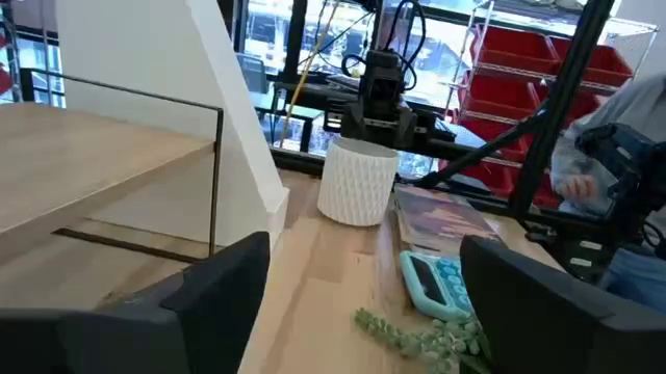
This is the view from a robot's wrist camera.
Q: nearer the camera? pixel [496, 262] or pixel [142, 39]
A: pixel [496, 262]
Q: How far away does pixel [541, 317] sit from the point where this was shot in centimetres? Leave out the unit.
A: 6.8
Q: Which one is deeper in the image, pixel [380, 269] or pixel [368, 320]?
A: pixel [380, 269]
Q: Which is nearest the camera out of pixel [389, 183] and pixel [597, 228]?
A: pixel [389, 183]
Q: Tell me how far it is between pixel [496, 262] and pixel [597, 228]. (Unit: centimetres) Leave out the unit.
A: 85.0
